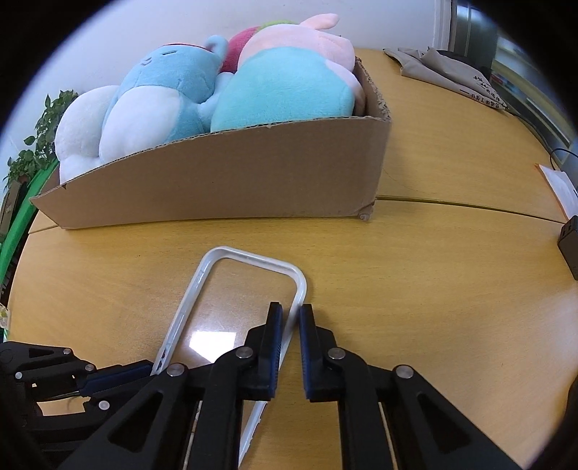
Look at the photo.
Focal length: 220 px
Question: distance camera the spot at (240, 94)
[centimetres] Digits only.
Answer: 10.1

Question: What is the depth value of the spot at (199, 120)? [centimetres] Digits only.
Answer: 15.6

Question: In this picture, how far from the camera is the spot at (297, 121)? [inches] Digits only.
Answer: 3.5

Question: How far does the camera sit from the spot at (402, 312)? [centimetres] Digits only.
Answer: 12.1

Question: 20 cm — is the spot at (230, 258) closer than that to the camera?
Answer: Yes.

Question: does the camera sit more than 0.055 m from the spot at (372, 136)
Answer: Yes.

